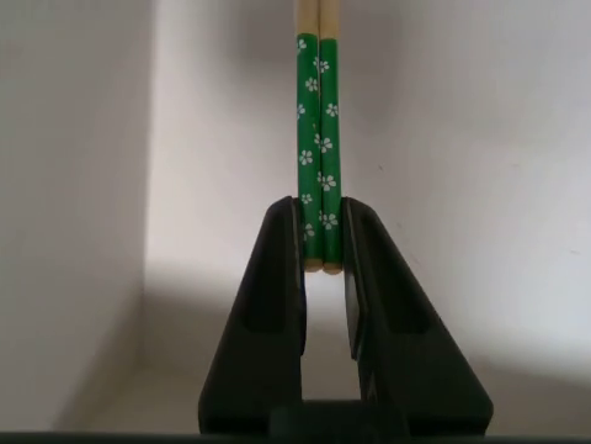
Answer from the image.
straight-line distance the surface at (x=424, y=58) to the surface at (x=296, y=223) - 14.7 centimeters.
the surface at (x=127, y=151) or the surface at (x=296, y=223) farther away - The surface at (x=127, y=151).
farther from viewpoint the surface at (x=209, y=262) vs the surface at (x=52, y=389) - The surface at (x=209, y=262).
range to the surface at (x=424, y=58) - 21.6 centimeters.
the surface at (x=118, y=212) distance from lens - 23.0 centimeters.
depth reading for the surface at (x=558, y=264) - 23.6 centimeters.
